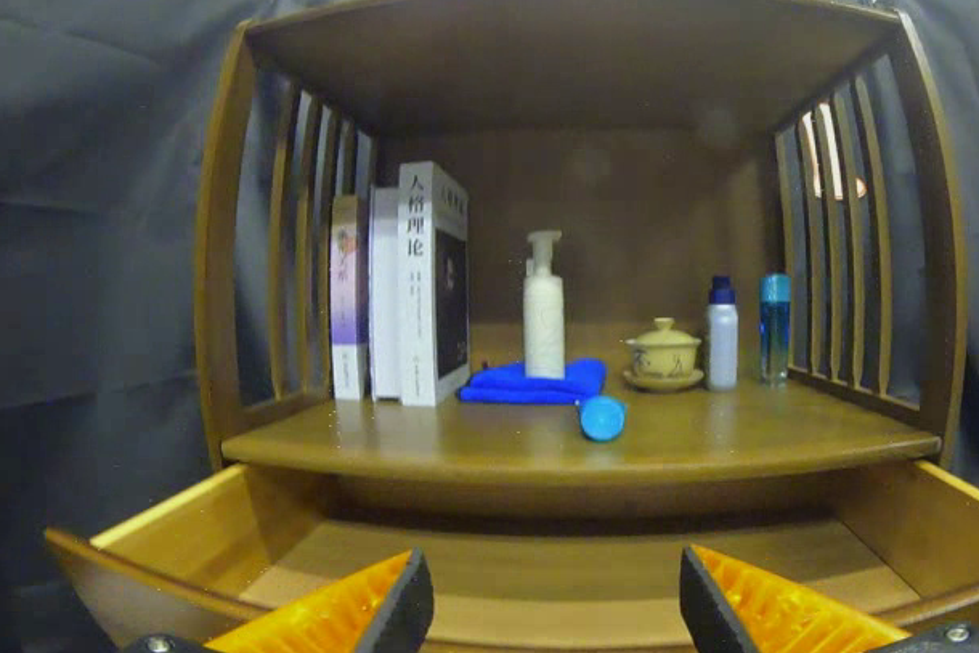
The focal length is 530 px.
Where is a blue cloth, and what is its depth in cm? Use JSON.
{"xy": [503, 385], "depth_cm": 52.0}
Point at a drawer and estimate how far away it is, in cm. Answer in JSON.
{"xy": [559, 650], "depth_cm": 15.5}
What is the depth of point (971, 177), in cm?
85.5
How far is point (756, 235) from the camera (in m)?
0.64
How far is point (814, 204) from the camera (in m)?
0.52
